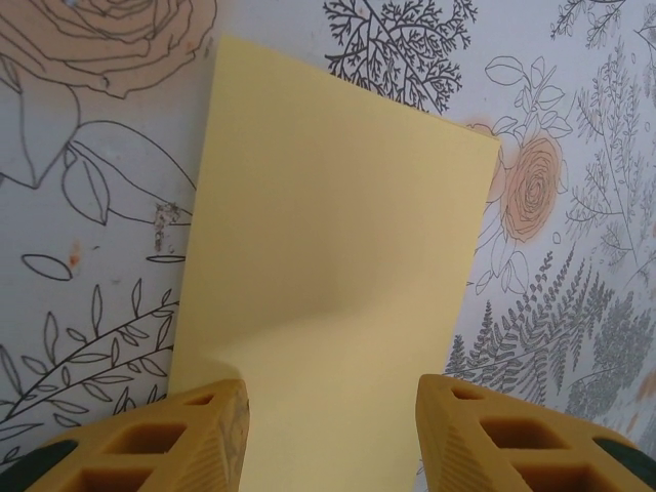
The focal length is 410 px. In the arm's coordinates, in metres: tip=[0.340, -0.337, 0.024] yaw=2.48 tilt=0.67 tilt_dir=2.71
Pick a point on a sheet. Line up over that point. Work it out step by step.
Sheet: at (338, 267)
Where the gripper would land: (301, 371)
Error right in the image ≈ 0.013 m
Error up in the image ≈ 0.026 m
Image right, in the arm's axes = (cos(yaw), sin(yaw)) = (cos(2.48), sin(2.48)) = (-0.789, 0.614)
Image up, in the arm's axes = (-sin(yaw), cos(yaw)) = (-0.614, -0.789)
Move = error right × image right + error up × image up = 0.013 × (-0.789, 0.614) + 0.026 × (-0.614, -0.789) = (-0.026, -0.013) m
Goal = tip + move = (0.340, -0.337) + (-0.026, -0.013) = (0.314, -0.350) m
Distance to move = √((-0.026)² + (-0.013)²) = 0.029 m
Lined up to begin with (within 0.02 m)? 0.029 ≥ 0.02, so no
